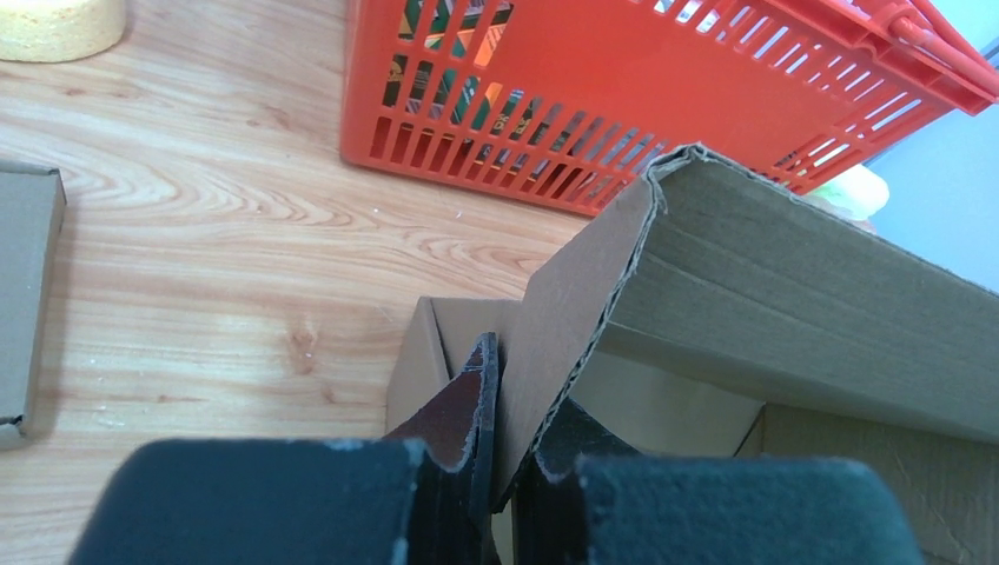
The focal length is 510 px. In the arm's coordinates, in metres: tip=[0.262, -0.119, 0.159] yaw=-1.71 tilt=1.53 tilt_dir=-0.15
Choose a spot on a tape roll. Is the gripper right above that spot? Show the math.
Tape roll: at (53, 30)
Where the gripper would land: (377, 482)
Offset right in the picture ≈ -0.232 m
Offset up in the picture ≈ 0.216 m
Picture right, in the arm's axes = (cos(yaw), sin(yaw)) = (cos(-1.71), sin(-1.71)) = (-0.139, -0.990)
Picture up, in the arm's axes = (-sin(yaw), cos(yaw)) = (0.990, -0.139)
Move = offset right * picture right + offset up * picture up = -0.232 * (-0.139, -0.990) + 0.216 * (0.990, -0.139) = (0.246, 0.200) m
Target = tip + move = (0.262, -0.119) + (0.246, 0.200) = (0.508, 0.081) m
Distance to move = sqrt(0.246^2 + 0.200^2) = 0.317 m
Lined up (within 0.02 m)? 0.317 >= 0.02, so no
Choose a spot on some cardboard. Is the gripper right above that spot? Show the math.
Cardboard: at (32, 199)
Where the gripper would land: (377, 482)
Offset right in the picture ≈ -0.186 m
Offset up in the picture ≈ 0.096 m
Picture right, in the arm's axes = (cos(yaw), sin(yaw)) = (cos(-1.71), sin(-1.71)) = (-0.139, -0.990)
Picture up, in the arm's axes = (-sin(yaw), cos(yaw)) = (0.990, -0.139)
Move = offset right * picture right + offset up * picture up = -0.186 * (-0.139, -0.990) + 0.096 * (0.990, -0.139) = (0.121, 0.171) m
Target = tip + move = (0.262, -0.119) + (0.121, 0.171) = (0.383, 0.052) m
Distance to move = sqrt(0.121^2 + 0.171^2) = 0.209 m
Lined up (within 0.02 m)? 0.209 >= 0.02, so no
